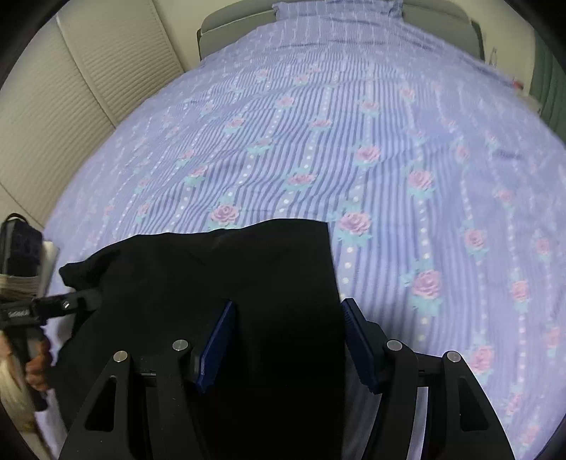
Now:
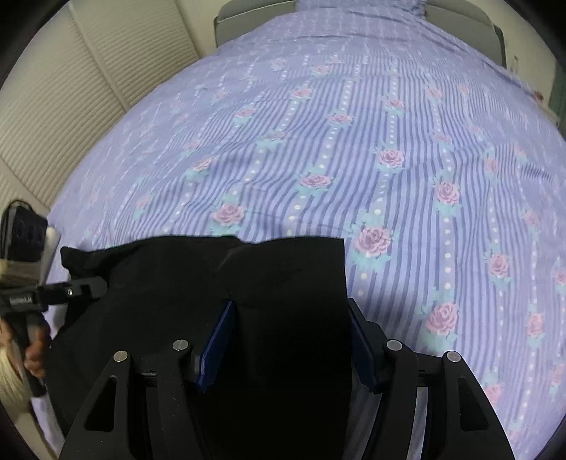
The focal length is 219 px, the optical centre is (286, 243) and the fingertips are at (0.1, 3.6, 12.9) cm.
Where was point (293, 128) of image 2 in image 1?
[278, 134]
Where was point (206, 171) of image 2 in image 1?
[203, 177]
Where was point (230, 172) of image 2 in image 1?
[224, 177]
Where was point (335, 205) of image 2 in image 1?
[319, 197]
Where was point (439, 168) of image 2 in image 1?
[410, 159]
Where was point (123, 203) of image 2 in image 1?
[124, 212]
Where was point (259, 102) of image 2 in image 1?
[247, 113]
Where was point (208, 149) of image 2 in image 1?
[203, 158]
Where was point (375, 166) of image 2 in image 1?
[354, 162]
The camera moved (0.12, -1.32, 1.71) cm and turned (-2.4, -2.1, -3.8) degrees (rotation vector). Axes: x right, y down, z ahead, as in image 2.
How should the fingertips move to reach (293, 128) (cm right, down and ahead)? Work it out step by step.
Same point in image 1: (278, 134)
Lens distortion: too large to triangulate
Depth ≈ 17.1 cm
Right of the camera ≈ 0.6 cm
Down from the camera ≈ -10.0 cm
From the fingertips = (right, down, depth) - fingertips = (0.6, -10.0, 17.1) - (0.1, 3.6, 12.9) = (0.5, -13.6, 4.2) cm
Would closing now pinch that exact spot? no
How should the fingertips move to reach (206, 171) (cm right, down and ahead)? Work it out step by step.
Same point in image 1: (203, 177)
Lens distortion: too large to triangulate
Depth ≈ 16.7 cm
Right of the camera ≈ -6.6 cm
Down from the camera ≈ -6.0 cm
From the fingertips = (right, down, depth) - fingertips = (-6.6, -6.0, 16.7) - (0.1, 3.6, 12.9) = (-6.7, -9.6, 3.8) cm
Would closing now pinch that exact spot? no
